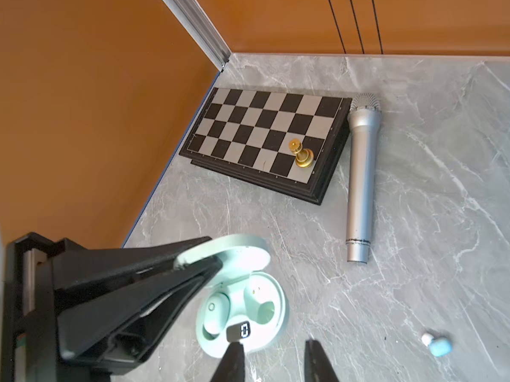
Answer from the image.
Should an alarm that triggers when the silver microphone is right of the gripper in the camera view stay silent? No
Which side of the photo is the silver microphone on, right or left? Right
